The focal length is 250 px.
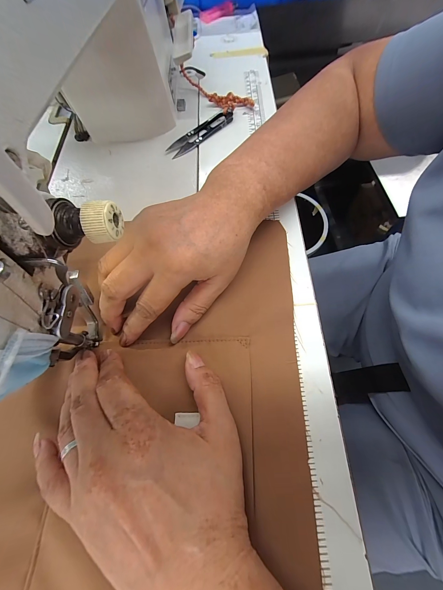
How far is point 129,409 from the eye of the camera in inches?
6.66

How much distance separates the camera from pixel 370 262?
38.6cm

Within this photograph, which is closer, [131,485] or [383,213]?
[131,485]

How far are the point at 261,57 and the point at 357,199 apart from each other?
2.022 ft

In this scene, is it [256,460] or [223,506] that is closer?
[223,506]

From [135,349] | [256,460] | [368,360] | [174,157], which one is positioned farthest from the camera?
[368,360]

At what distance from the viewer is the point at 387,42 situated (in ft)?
0.67

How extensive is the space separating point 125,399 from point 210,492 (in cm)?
7.2

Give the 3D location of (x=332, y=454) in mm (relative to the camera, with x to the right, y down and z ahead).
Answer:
(79, 108, 186)

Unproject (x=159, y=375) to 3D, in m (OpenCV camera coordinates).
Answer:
(-0.047, 0.060, 0.214)

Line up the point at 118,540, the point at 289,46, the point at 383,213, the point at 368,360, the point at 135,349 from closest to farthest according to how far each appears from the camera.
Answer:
the point at 118,540, the point at 135,349, the point at 368,360, the point at 289,46, the point at 383,213

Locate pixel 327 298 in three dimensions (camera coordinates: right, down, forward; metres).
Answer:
(0.180, 0.000, 0.413)

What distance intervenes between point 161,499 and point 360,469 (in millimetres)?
295

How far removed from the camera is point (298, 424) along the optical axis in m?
0.19

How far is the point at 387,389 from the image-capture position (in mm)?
318

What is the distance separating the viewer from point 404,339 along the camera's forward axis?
21.9cm

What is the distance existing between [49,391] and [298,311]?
0.686ft

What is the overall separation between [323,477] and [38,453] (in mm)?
189

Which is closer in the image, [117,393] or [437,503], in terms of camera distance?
[117,393]

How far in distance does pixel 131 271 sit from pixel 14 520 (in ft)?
0.57

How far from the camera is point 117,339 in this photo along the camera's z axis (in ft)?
0.75

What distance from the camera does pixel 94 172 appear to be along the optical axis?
0.30m

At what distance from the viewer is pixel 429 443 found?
0.30 m
